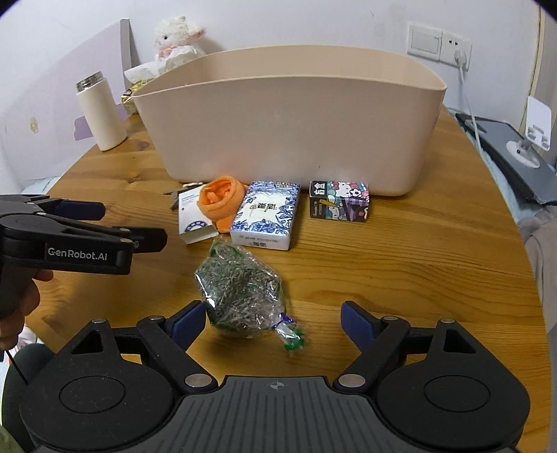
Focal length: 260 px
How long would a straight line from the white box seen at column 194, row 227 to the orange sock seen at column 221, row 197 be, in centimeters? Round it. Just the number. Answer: 4
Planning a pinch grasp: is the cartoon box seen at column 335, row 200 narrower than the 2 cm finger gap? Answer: No.
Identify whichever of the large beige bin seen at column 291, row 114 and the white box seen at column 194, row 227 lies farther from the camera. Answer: white box
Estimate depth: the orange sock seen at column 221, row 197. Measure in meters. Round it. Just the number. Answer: 0.24
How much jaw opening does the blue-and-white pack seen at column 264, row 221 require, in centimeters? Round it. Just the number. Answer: 5
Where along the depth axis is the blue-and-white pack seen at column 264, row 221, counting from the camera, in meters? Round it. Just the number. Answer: 0.20
